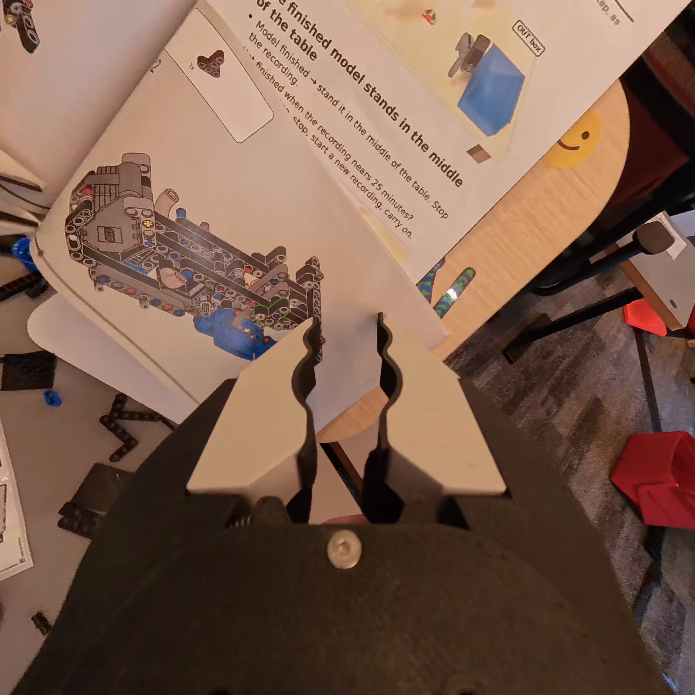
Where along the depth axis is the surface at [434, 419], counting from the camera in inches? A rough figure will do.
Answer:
approx. 3 in
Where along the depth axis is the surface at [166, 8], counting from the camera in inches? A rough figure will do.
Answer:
approx. 5 in
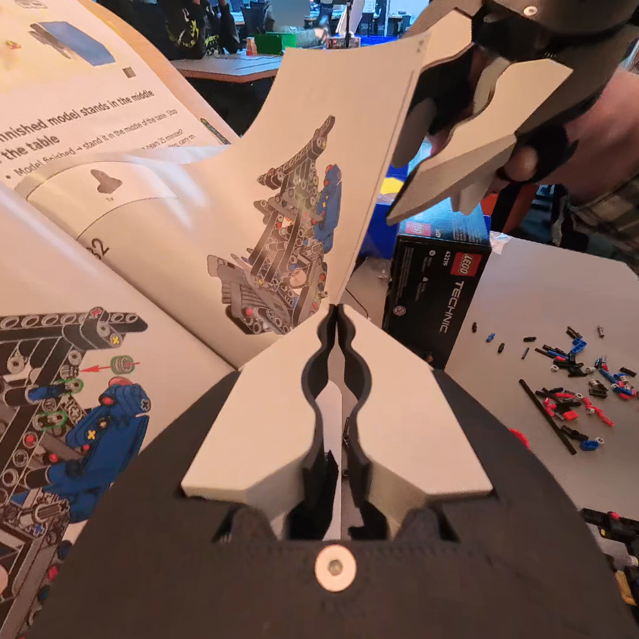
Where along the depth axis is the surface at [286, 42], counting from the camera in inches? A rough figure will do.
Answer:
approx. 98 in
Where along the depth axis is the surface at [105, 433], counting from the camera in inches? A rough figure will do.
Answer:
approx. 4 in
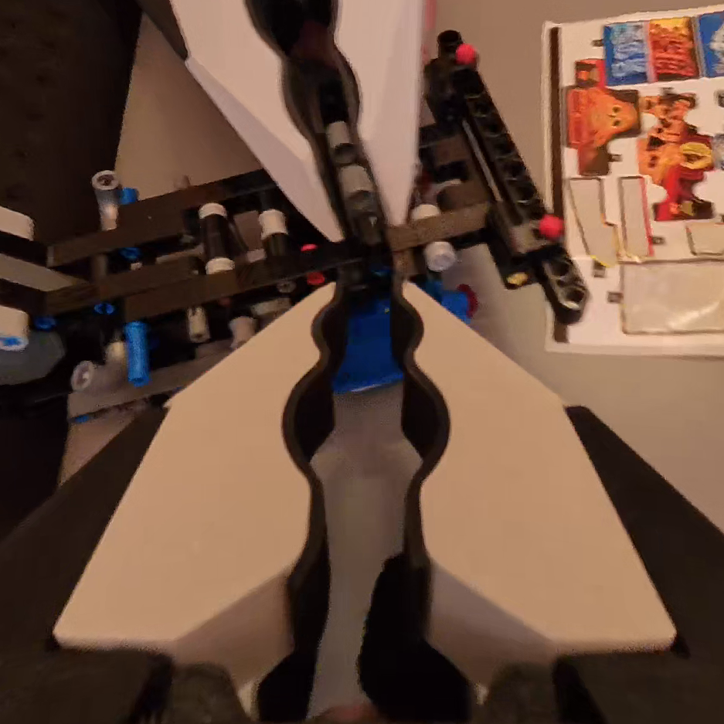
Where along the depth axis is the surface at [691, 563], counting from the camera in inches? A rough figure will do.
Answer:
approx. 3 in
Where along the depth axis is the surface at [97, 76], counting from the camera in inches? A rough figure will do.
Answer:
approx. 11 in
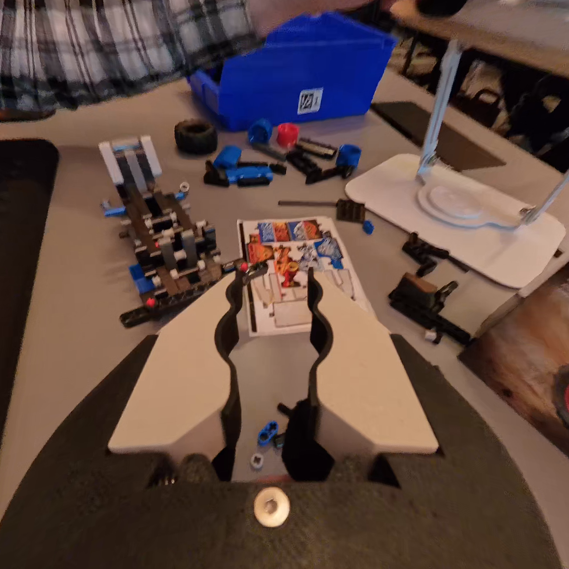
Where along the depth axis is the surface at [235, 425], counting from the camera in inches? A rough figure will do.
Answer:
approx. 3 in
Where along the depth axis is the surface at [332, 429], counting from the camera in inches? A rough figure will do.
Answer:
approx. 3 in
